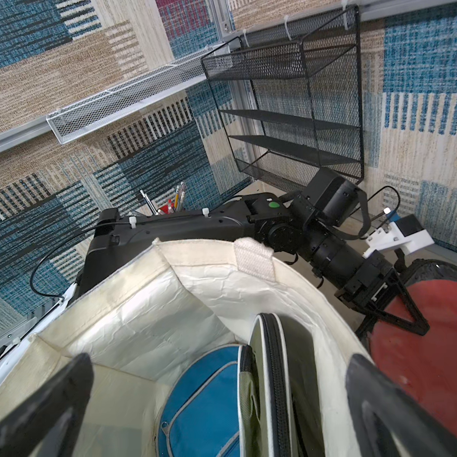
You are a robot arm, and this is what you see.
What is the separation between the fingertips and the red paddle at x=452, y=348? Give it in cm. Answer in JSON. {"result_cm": 41.1}
